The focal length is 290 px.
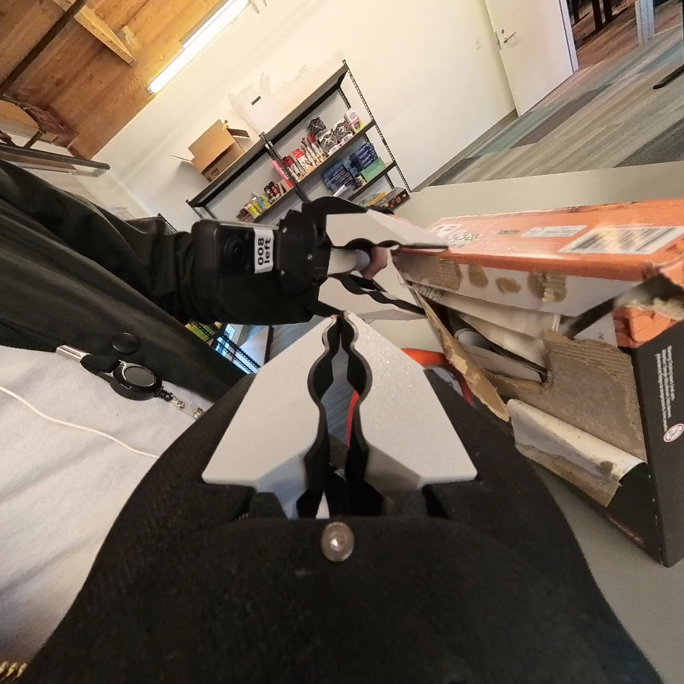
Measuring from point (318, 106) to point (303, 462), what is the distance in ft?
16.22

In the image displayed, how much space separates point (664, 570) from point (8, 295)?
1.759 feet

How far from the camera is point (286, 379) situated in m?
0.09

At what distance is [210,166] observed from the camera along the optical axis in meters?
3.51

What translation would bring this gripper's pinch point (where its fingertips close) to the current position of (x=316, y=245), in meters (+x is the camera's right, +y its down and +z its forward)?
(-0.021, -0.070, 0.094)

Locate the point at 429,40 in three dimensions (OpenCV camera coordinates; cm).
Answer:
(113.0, -388.4, 369.2)

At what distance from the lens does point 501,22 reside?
11.829ft

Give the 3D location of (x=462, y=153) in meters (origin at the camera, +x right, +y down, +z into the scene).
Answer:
(1.848, -2.888, 4.386)

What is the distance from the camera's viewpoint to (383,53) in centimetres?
367.6

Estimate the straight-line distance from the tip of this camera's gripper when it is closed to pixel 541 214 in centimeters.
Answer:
12.7

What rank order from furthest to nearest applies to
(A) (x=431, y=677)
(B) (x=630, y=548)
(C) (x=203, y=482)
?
(B) (x=630, y=548) > (C) (x=203, y=482) > (A) (x=431, y=677)

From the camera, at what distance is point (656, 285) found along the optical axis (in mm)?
96

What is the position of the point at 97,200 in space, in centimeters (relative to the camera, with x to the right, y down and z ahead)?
(-292.5, -169.6, 343.7)

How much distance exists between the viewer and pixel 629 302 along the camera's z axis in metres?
0.10

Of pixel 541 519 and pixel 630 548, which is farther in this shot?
pixel 630 548

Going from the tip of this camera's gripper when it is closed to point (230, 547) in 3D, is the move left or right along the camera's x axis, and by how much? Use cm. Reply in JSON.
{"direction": "left", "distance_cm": 1.8}

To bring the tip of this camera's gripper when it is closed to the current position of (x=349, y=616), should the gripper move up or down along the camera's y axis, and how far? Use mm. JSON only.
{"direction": "down", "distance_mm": 53}

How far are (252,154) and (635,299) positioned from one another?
14.052ft

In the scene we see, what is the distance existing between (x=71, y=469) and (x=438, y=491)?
234 mm

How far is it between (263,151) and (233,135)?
18.91 inches

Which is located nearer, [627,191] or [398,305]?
[398,305]

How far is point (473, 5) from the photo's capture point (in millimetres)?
3615

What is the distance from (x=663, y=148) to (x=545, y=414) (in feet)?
8.99

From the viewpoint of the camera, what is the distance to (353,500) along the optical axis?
0.36 meters

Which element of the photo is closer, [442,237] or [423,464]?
[423,464]

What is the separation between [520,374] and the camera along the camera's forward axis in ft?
0.58

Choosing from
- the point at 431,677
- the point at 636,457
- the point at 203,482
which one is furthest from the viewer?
the point at 636,457
